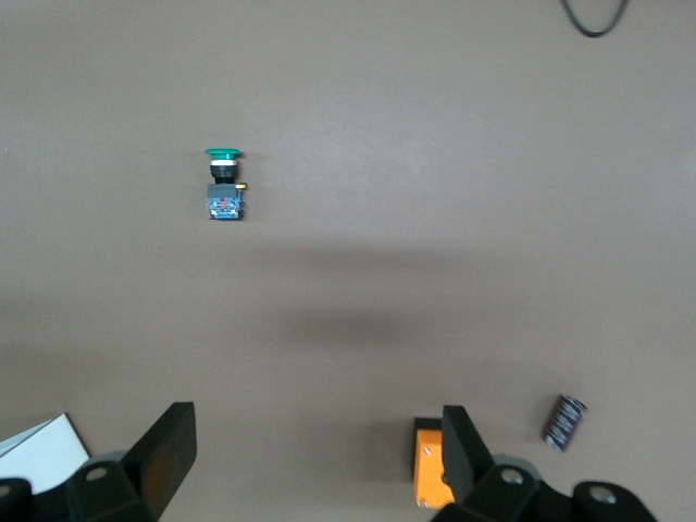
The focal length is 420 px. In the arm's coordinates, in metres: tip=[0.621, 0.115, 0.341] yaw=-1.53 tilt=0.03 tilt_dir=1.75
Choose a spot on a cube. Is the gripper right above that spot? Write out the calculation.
Cube: pixel (430, 469)
Where the gripper would land: (348, 277)
Gap right in the picture ≈ 0.092 m
Gap up in the picture ≈ -0.213 m
Picture right, in the arm's axes = (cos(yaw), sin(yaw)) = (cos(-1.53), sin(-1.53)) = (0.041, -0.999)
Picture up, in the arm's axes = (-sin(yaw), cos(yaw)) = (0.999, 0.041)
Move = gap right × picture right + gap up × picture up = 0.092 × (0.041, -0.999) + (-0.213) × (0.999, 0.041) = (-0.209, -0.101) m
Goal = tip + move = (0.621, 0.115) + (-0.209, -0.101) = (0.412, 0.014) m
Length of the move = √((-0.209)² + (-0.101)²) = 0.232 m
Lined up (within 0.02 m)? 0.232 ≥ 0.02, so no
